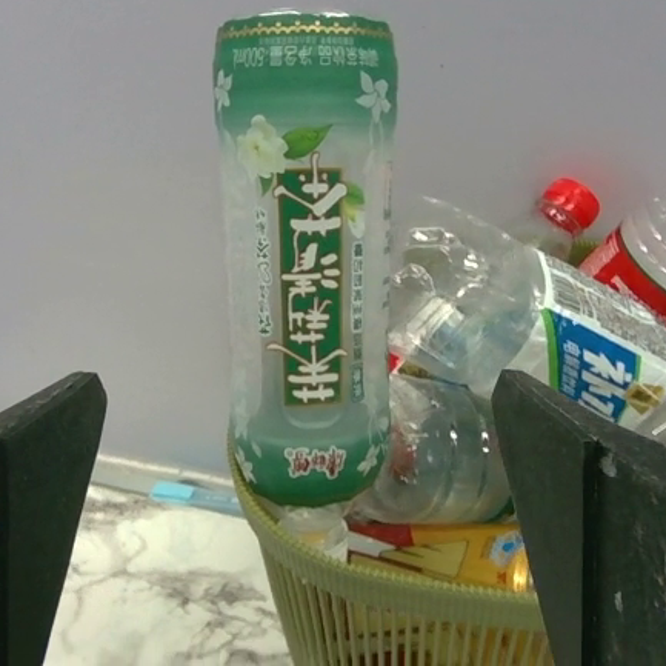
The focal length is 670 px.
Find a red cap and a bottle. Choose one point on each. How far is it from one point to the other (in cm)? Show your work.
Red cap: pixel (566, 193), depth ≈ 38.1 cm
Bottle: pixel (303, 69), depth ≈ 20.7 cm
Difference across the image ≈ 14.5 cm
Depth difference = 38.1 - 20.7 = 17.4 cm
Distance = sqrt(difference across the image^2 + depth difference^2) = sqrt(14.5^2 + 17.4^2) = 22.6 cm
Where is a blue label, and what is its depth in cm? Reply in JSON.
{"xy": [594, 365], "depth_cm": 28.4}
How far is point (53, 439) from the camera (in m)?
0.121
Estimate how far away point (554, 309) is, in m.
0.279
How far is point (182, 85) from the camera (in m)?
0.427
